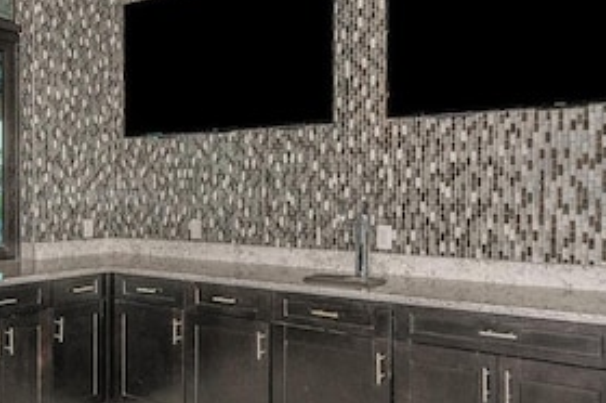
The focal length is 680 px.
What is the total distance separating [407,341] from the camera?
296 centimetres

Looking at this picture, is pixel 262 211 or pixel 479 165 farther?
pixel 262 211

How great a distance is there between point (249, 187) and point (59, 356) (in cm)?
147

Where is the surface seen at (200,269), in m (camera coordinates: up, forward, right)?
(-0.39, 3.80, -0.59)

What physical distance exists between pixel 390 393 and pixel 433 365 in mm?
252

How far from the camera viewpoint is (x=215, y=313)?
3535 millimetres

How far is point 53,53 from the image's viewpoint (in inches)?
170

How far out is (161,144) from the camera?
449cm

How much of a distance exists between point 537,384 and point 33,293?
2446mm

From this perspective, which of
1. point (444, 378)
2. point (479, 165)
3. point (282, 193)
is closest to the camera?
point (444, 378)

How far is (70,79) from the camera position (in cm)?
446

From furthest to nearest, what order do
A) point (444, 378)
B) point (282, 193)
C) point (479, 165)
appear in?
point (282, 193) > point (479, 165) > point (444, 378)

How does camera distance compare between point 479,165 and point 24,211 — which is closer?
point 479,165

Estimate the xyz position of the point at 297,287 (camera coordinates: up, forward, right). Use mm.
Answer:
(-411, 3270, -36)

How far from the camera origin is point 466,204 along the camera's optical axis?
341 cm

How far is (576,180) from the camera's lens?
125 inches

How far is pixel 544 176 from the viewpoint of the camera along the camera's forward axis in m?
3.23

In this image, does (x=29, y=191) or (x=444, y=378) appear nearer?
(x=444, y=378)

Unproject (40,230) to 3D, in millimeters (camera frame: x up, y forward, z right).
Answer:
(-189, 4224, -1697)

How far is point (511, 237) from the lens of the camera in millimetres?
3291

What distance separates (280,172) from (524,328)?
1.75 meters

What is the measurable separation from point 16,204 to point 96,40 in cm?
130

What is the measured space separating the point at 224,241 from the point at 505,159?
5.75 feet
